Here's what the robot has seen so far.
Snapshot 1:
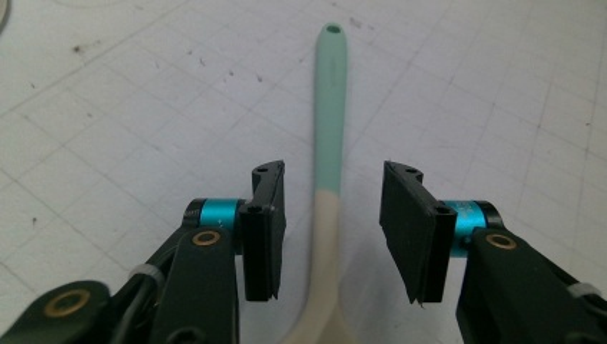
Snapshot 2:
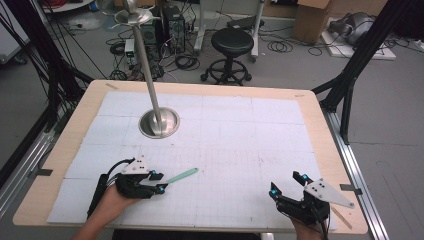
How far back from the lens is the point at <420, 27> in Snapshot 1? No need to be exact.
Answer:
7 in
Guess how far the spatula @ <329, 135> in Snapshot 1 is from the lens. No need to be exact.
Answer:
5 in
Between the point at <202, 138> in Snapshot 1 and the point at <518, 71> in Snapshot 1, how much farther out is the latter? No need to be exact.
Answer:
2 in
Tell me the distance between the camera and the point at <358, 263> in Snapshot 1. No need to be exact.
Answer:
4 in
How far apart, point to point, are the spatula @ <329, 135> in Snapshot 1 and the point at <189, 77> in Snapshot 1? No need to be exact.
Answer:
3 in
